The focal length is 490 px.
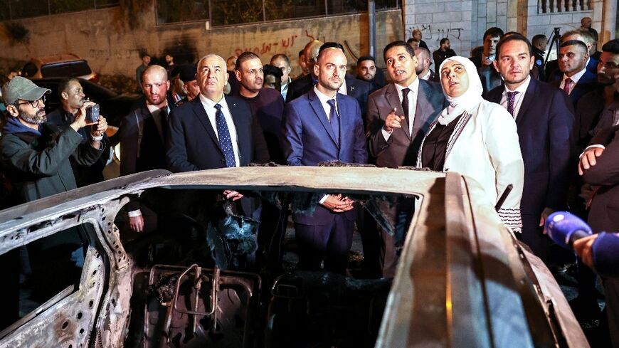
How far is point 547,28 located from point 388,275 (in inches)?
491

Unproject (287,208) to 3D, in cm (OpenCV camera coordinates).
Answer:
(-13, 21, 289)

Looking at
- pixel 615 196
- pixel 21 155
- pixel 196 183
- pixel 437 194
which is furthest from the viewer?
pixel 21 155

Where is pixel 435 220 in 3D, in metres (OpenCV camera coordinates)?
(0.43, 0.16, 1.66)

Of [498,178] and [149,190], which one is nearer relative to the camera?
[149,190]

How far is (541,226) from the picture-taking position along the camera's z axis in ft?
11.6

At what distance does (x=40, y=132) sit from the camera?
372 centimetres

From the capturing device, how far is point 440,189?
207cm

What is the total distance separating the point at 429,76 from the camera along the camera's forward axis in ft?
19.5

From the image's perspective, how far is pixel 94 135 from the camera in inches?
151

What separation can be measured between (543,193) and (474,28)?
11.1 metres

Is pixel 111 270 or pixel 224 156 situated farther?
pixel 224 156

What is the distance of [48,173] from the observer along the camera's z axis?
138 inches

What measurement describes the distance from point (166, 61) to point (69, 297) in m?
15.5

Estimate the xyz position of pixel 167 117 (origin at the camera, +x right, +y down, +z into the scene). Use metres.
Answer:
(-1.29, -0.51, 4.45)

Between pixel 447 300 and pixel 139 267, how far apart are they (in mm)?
1977

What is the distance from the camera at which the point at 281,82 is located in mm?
6570

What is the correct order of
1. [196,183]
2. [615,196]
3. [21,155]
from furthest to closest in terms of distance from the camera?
[21,155] → [615,196] → [196,183]

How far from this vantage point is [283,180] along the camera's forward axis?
2373 millimetres

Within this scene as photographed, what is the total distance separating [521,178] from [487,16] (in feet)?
38.4

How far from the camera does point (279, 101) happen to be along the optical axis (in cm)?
487

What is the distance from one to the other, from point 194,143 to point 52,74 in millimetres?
14412

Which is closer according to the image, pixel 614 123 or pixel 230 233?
pixel 230 233
